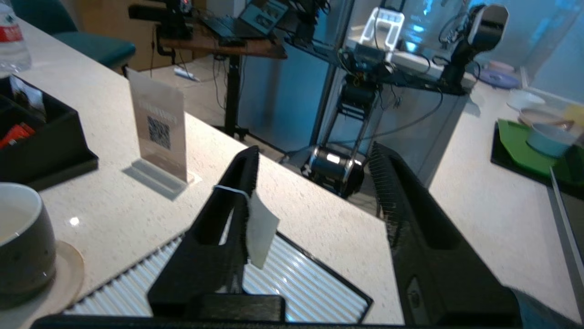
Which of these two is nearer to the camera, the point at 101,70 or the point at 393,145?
the point at 101,70

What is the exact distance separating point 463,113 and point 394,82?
299mm

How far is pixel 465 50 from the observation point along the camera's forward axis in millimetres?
1002

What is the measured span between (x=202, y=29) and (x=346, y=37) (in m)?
0.67

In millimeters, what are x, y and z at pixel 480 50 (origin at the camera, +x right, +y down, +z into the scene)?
(562, -341, 873)

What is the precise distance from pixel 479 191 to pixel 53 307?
675 mm

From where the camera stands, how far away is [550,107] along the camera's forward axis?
1.00 meters

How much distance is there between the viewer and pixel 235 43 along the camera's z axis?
1.17 m

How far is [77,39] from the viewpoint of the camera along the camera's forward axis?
4.593 feet

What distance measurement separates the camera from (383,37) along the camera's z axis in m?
1.13

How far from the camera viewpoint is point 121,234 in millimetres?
366

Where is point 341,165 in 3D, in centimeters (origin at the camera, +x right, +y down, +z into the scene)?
(18.5, 0.3, 114.2)

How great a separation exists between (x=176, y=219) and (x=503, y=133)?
808 millimetres

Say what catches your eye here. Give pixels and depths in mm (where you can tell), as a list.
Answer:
- cup [20, 247]: 245 mm
- small white tag [260, 228]

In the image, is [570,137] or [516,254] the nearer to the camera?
[516,254]

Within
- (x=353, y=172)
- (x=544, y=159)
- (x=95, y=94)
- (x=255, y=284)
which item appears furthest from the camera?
(x=353, y=172)

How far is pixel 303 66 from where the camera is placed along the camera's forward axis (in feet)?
4.93

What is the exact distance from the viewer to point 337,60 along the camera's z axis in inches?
46.74
